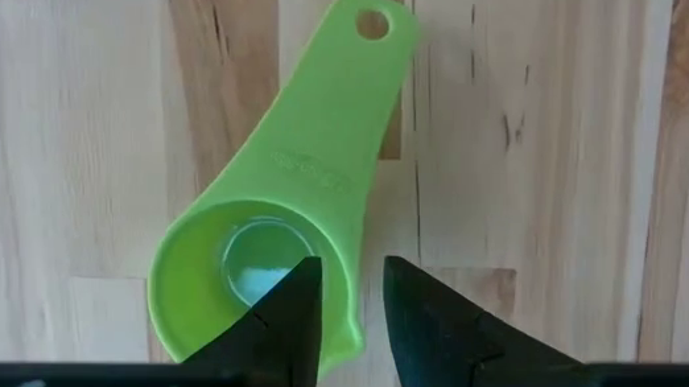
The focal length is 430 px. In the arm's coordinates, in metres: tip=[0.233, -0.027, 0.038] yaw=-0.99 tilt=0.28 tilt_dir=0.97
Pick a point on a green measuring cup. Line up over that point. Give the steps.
Green measuring cup: at (279, 211)
Going straight down, the gripper lands at: (358, 261)
Error right in the image ≈ -0.025 m
Error up in the image ≈ 0.014 m
Image right, in the arm's axes = (cos(yaw), sin(yaw)) = (cos(-0.99), sin(-0.99)) = (0.549, -0.836)
Image up, in the arm's axes = (-sin(yaw), cos(yaw)) = (0.836, 0.549)
Move = error right * image right + error up * image up = -0.025 * (0.549, -0.836) + 0.014 * (0.836, 0.549) = (-0.002, 0.029) m
New position = tip + move = (0.233, -0.027) + (-0.002, 0.029) = (0.231, 0.002) m
Distance to move = sqrt((-0.002)^2 + 0.029^2) = 0.029 m
Already lined up (within 0.02 m)? 0.029 >= 0.02, so no
